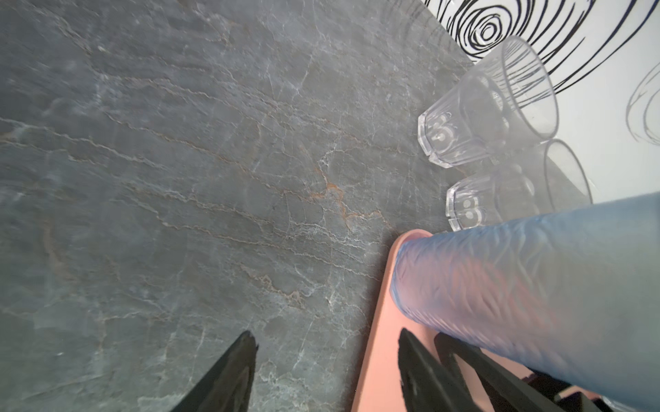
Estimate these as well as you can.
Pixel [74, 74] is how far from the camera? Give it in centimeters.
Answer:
12.8 cm.
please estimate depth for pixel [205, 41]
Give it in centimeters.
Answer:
16.4 cm.
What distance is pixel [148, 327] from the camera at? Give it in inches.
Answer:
4.9 in.
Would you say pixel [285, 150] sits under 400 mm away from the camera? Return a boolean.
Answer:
True
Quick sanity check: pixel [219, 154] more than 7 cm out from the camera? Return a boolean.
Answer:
True
